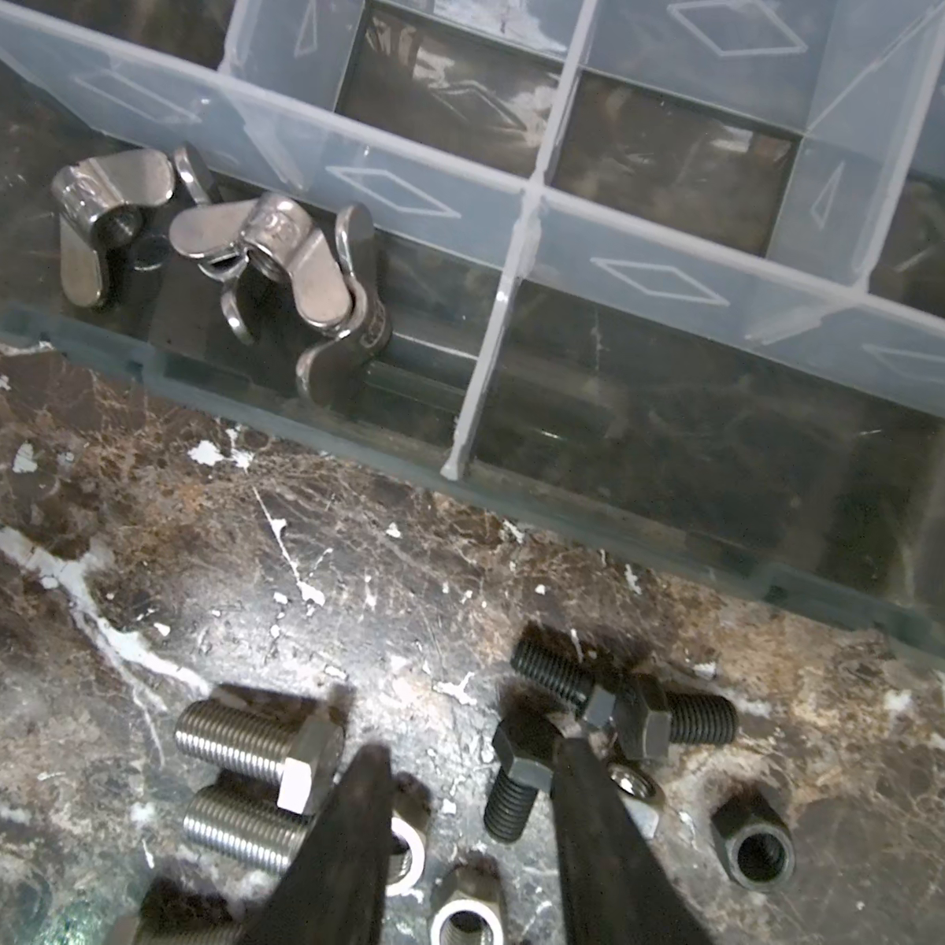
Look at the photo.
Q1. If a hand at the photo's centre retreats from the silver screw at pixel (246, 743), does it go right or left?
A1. right

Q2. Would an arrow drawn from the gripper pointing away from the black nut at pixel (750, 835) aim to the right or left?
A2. left

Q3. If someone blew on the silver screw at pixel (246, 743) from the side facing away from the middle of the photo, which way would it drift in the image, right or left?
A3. right

